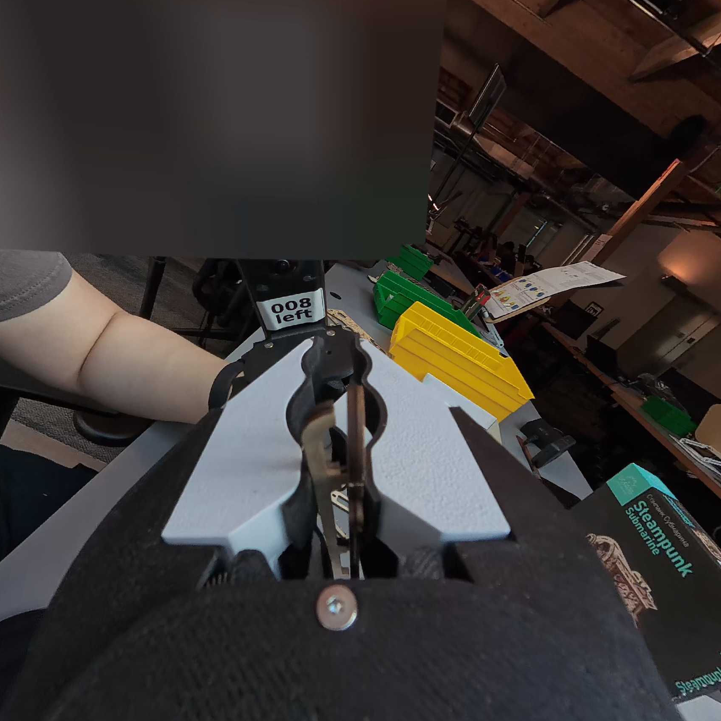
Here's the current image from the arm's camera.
Prompt: Depth of the surface at (x=432, y=495) from the viewer? (Unit: cm) Round it. Digits only.
Response: 7

Prompt: How much distance separates the camera from the surface at (x=120, y=348)? (Unit: cm) Round it. Digits only.
Response: 32

Prompt: What margin of depth does the surface at (x=378, y=289) have over the surface at (x=34, y=363)? (Unit: cm) Round it. Digits only.
Response: 71

Prompt: Please tell me the depth of the yellow bin near (x=455, y=360) as seen from the camera. (Unit: cm) Round it. Digits only.
Response: 69

